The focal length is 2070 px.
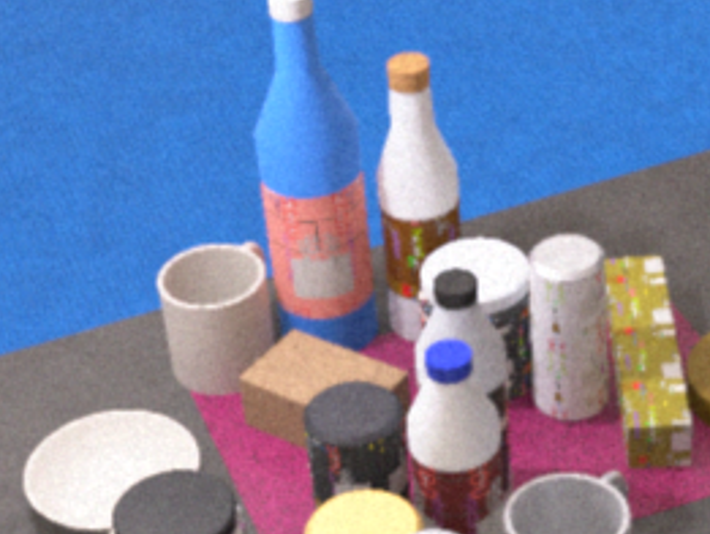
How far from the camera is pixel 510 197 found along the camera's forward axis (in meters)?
2.916

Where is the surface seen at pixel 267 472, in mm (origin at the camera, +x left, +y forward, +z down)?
(63, 1498, 149)

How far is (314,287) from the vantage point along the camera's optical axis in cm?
156.0

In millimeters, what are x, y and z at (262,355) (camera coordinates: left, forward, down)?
(70, 1575, 67)

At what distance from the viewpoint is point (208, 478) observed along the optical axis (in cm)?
134.9

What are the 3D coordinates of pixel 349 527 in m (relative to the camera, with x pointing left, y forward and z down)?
(0.003, 1.284, 0.162)

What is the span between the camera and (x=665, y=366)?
149.6cm

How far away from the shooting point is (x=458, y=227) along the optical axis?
5.140 ft

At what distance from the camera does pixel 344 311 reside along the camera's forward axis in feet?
5.174

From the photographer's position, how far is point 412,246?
1.555 meters

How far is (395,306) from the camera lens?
5.257 feet

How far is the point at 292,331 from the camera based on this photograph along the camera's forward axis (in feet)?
5.110
